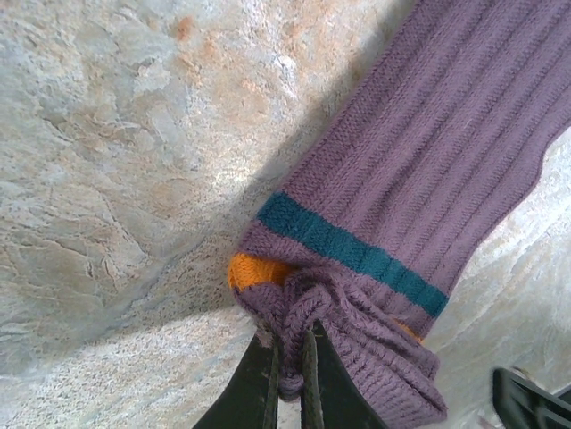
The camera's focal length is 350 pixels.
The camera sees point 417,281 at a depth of 13.0 cm.
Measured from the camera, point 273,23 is 8.4 cm away.
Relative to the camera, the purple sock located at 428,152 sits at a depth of 11.4 cm.
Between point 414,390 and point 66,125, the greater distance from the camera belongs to point 414,390.
